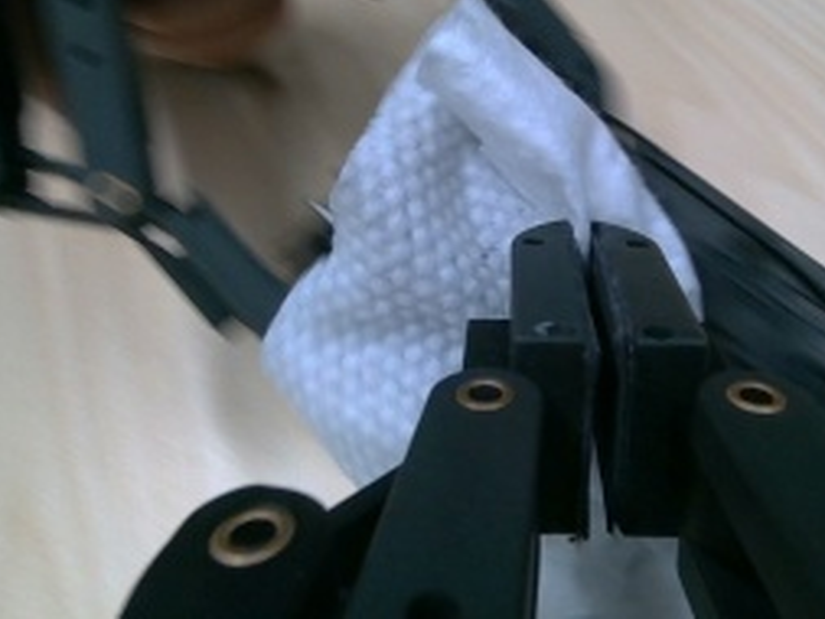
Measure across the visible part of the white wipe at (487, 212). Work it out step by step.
Actual size ≈ 5.8 cm
Opposite edges: (266, 360), (608, 132)
Size in the image = sqrt((608 - 266)^2 + (360 - 132)^2) = 411 px
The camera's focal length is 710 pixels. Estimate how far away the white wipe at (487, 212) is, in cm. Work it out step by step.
Distance = focal length * actual size / size in the image = 710 * 5.8 / 411 = 10.0 cm
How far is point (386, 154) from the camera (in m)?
0.100
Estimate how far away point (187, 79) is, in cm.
22.7
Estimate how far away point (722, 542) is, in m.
0.065
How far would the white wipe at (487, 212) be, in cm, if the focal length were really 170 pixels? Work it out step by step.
Distance = focal length * actual size / size in the image = 170 * 5.8 / 411 = 2.4 cm
